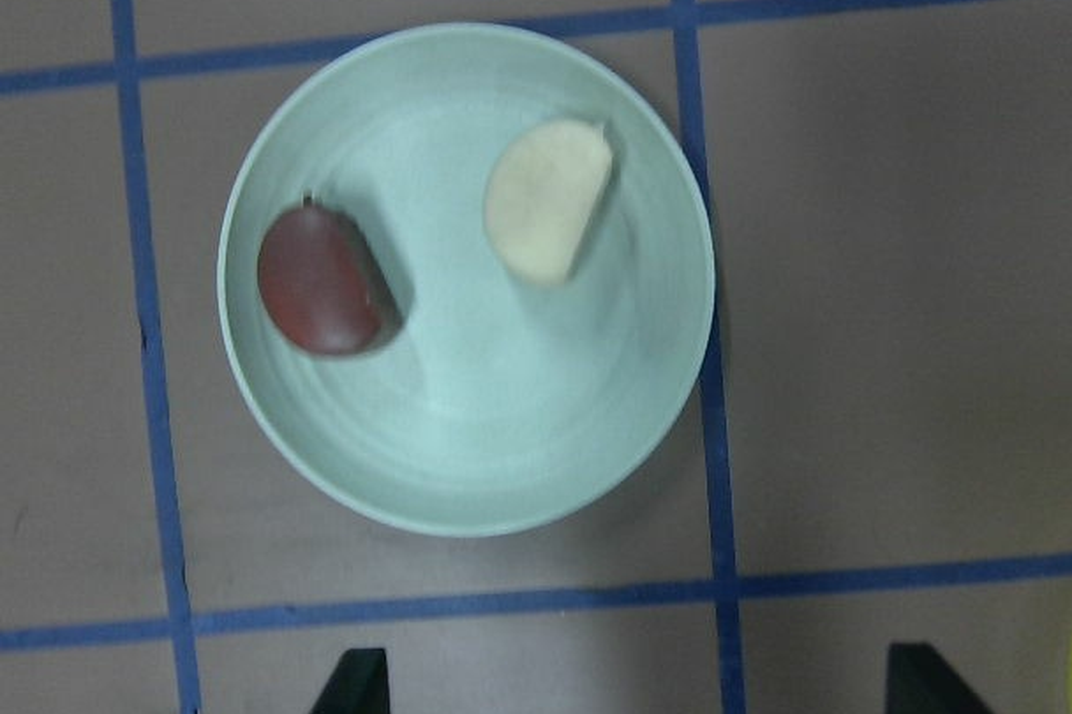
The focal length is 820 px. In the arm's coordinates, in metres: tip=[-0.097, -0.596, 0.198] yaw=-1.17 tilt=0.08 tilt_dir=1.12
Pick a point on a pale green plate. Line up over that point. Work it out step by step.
Pale green plate: at (515, 399)
Spot straight below the gripper: (622, 485)
Gap right in the picture ≈ -0.046 m
Gap up in the picture ≈ 0.037 m
Picture right, in the arm's axes = (cos(yaw), sin(yaw)) = (cos(-1.17), sin(-1.17)) = (0.390, -0.921)
Picture up, in the arm's axes = (-sin(yaw), cos(yaw)) = (0.921, 0.390)
Move = gap right · picture right + gap up · picture up = -0.046 · (0.390, -0.921) + 0.037 · (0.921, 0.390) = (0.016, 0.057) m
New position = tip + move = (-0.097, -0.596) + (0.016, 0.057) = (-0.081, -0.539) m
Distance to move = √(0.016² + 0.057²) = 0.059 m
Lined up already (within 0.02 m)? 0.059 ≥ 0.02, so no
